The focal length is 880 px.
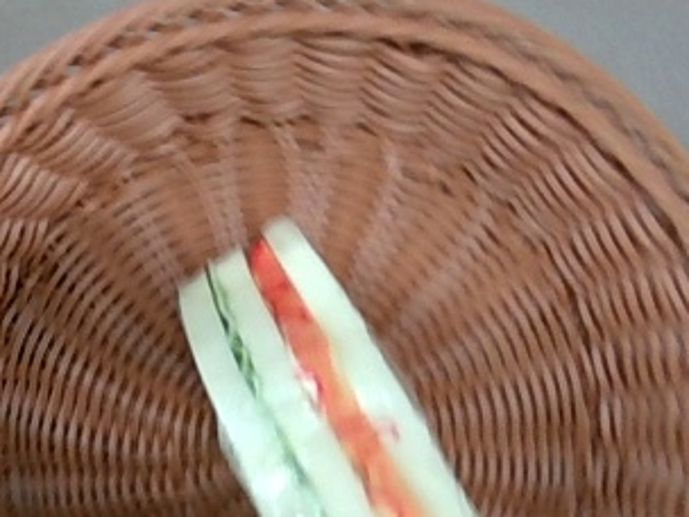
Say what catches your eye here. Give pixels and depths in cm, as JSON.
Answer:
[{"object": "sandwich", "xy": [352, 486], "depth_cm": 23.0}]

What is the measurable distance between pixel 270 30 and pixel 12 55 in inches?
3.97

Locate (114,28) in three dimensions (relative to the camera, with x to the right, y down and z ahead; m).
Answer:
(-0.065, -0.065, 0.253)

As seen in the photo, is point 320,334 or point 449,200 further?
point 449,200

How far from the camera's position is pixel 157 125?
0.938ft

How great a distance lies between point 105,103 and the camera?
10.52 inches

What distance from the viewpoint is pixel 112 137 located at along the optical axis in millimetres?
281

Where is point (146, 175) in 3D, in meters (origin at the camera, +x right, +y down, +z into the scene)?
(-0.068, -0.028, 0.299)

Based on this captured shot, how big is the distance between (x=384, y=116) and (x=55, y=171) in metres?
0.11

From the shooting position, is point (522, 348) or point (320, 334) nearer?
point (320, 334)

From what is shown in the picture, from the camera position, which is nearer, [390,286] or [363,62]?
[363,62]

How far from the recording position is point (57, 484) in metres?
0.30

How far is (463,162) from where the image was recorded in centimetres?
30.4

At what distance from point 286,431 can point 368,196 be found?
9.5 cm

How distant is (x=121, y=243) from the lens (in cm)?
30.0

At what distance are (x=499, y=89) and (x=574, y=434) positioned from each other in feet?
0.41

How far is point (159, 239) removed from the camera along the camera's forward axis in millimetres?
300

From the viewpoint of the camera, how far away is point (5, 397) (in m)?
0.30
